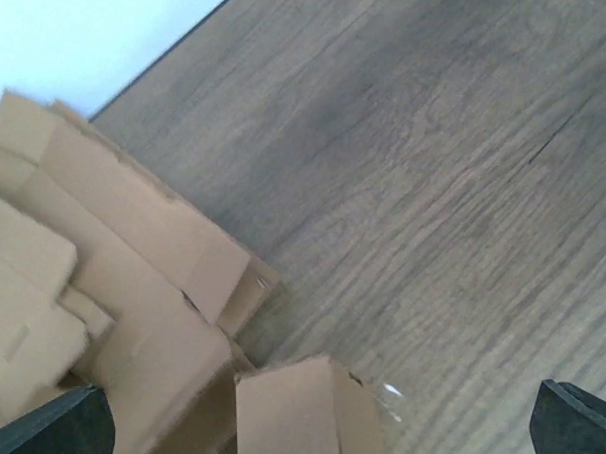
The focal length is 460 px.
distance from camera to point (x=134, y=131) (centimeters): 49
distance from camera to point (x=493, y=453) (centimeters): 25
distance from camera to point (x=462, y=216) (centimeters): 33
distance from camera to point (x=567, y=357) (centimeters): 26
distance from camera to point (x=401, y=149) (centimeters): 37
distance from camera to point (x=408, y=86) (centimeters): 40
